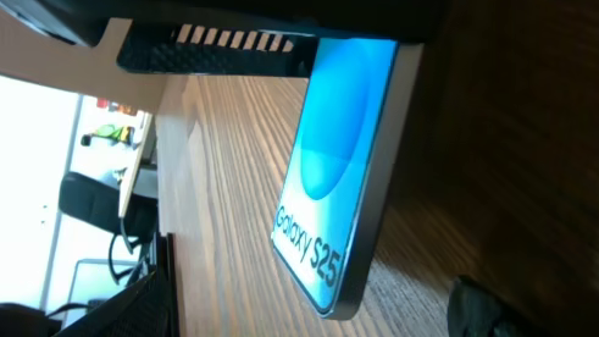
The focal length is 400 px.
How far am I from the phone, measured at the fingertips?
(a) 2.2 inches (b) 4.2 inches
a
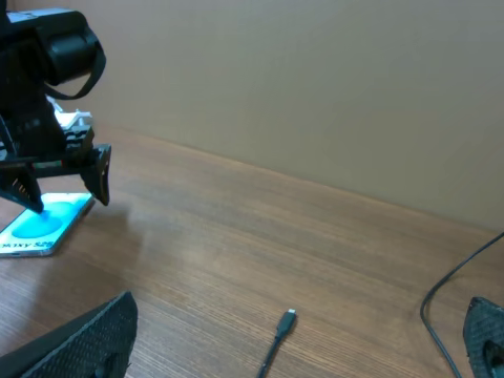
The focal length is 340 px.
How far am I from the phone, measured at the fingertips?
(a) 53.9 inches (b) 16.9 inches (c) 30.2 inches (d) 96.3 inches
b
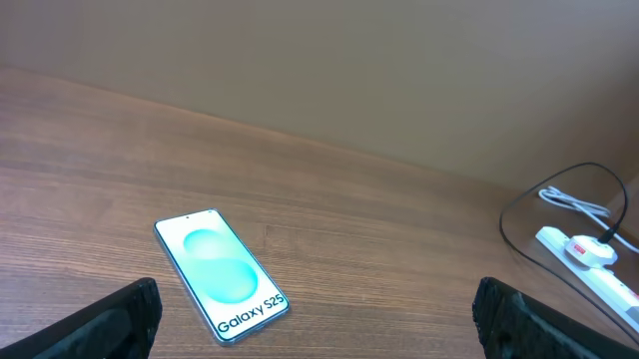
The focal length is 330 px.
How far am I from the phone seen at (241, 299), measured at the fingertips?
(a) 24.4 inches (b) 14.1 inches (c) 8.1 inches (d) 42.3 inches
c
